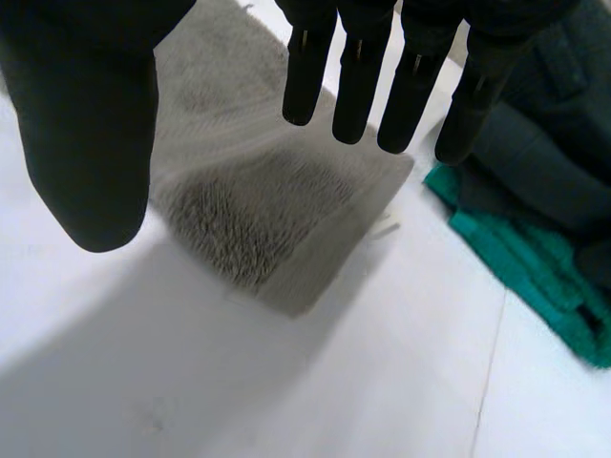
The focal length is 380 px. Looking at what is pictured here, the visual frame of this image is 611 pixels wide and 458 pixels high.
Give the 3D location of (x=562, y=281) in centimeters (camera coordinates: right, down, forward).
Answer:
(18.0, 3.9, 25.7)

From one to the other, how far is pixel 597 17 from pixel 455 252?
0.159m

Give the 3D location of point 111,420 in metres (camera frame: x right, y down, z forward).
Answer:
(-0.062, 0.063, 0.120)

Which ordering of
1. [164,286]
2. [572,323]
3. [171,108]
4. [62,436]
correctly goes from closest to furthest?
[62,436] → [164,286] → [171,108] → [572,323]

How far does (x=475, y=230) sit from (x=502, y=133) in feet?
0.241

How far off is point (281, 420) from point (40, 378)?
0.084 metres

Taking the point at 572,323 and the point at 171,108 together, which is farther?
the point at 572,323

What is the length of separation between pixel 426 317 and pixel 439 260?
0.171 ft

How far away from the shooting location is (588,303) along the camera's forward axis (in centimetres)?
24.9

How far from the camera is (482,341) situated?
225 mm

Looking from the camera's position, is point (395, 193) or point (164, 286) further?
point (395, 193)

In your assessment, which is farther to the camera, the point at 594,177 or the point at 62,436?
the point at 594,177

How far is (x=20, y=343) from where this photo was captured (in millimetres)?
121

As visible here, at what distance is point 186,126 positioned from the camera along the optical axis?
0.663ft

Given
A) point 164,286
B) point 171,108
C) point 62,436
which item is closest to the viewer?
point 62,436

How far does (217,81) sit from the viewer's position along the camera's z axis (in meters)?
0.234

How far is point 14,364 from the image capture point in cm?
11.7

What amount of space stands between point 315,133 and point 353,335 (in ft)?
0.445

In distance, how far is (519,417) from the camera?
20.3 centimetres

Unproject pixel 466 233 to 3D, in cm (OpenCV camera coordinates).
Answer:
(12.0, 0.5, 27.4)

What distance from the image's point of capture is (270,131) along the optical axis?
0.231m

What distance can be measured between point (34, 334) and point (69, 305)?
0.044ft

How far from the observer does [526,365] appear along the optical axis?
0.231 meters
